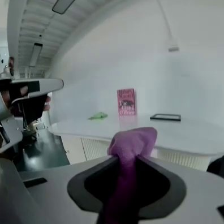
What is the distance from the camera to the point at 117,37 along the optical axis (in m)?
0.796

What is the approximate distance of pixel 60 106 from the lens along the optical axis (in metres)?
1.983

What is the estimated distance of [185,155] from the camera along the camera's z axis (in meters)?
0.222

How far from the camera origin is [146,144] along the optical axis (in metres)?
0.108

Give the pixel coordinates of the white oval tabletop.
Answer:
[188, 135]

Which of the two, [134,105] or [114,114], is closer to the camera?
[134,105]

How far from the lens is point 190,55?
0.417 meters

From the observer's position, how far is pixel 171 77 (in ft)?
1.782

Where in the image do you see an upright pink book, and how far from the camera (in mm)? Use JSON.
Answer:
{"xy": [127, 102], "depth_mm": 754}

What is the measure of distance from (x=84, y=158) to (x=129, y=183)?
0.558 metres

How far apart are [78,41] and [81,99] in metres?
1.071

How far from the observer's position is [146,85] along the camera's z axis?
68.4cm

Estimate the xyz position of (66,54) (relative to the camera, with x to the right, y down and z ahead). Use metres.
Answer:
(-1.023, -1.230, 1.606)

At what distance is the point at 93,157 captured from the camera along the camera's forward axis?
0.571 m

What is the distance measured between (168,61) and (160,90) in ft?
0.813

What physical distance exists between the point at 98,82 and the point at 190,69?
3.166 ft

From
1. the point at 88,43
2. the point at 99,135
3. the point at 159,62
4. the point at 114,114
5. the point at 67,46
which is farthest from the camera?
the point at 67,46

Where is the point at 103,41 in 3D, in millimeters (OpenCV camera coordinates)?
(-143, -896, 932)

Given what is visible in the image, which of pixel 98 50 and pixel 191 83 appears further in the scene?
pixel 98 50
